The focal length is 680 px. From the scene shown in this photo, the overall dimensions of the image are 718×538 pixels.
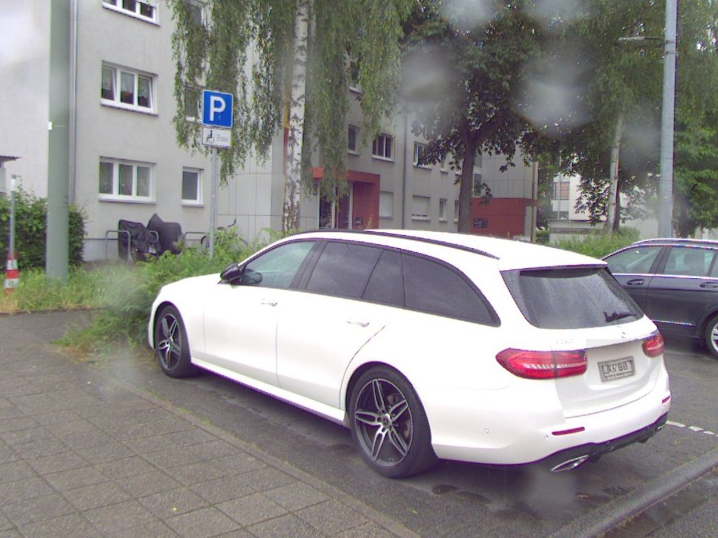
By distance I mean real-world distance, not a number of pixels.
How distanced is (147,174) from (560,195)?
164 ft

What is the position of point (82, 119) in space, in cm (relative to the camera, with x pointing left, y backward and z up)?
(764, -1842, 396)

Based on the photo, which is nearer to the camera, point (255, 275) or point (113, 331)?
point (255, 275)

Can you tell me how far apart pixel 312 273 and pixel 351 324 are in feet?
2.11

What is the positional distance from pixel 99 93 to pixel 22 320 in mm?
16207

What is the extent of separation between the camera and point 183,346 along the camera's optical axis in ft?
20.4

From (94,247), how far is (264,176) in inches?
224

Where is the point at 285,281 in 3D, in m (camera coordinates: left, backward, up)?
(0.56, -5.17, -0.09)

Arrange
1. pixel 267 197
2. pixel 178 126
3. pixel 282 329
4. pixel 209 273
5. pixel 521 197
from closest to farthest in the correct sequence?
pixel 282 329 → pixel 209 273 → pixel 178 126 → pixel 267 197 → pixel 521 197

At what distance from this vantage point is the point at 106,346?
709 centimetres

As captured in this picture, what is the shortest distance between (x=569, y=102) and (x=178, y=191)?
13525 millimetres

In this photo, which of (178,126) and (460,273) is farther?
(178,126)

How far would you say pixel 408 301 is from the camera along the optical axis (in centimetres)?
434

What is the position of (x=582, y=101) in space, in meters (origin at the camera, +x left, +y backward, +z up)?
(-7.68, -23.40, 5.55)

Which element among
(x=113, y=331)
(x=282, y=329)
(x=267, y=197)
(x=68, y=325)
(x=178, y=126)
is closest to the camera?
(x=282, y=329)

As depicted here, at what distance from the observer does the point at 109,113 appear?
19.2 meters

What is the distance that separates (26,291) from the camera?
31.7ft

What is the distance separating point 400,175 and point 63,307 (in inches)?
984

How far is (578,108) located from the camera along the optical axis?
76.1ft

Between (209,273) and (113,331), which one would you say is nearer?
(209,273)

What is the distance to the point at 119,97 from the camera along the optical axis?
73.5 feet

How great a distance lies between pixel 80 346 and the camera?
7.15 m

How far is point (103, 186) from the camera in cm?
1971
